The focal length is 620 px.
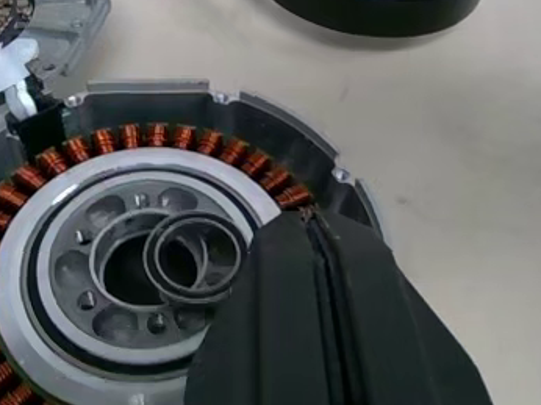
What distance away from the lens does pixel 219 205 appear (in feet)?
0.43

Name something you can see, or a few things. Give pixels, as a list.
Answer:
- tiny loose metal ring [196, 260]

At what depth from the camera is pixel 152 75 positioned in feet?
0.61

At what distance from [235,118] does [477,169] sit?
0.244 ft

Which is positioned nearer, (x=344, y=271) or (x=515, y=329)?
(x=344, y=271)

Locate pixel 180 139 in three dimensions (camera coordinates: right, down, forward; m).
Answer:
(-0.021, -0.015, 0.143)

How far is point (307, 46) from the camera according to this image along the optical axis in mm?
202

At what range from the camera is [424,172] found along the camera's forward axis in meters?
0.17

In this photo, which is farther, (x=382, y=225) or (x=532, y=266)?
(x=532, y=266)

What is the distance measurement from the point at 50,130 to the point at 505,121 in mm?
132

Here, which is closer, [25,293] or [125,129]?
[25,293]

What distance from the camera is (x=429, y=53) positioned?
20.5cm

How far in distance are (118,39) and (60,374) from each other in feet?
0.40

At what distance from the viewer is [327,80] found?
19.3 centimetres

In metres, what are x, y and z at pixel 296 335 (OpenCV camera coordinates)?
(0.003, 0.014, 0.066)

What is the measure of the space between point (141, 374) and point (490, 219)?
103 millimetres

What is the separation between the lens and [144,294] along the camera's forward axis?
0.12m

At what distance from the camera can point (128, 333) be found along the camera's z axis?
0.371 feet
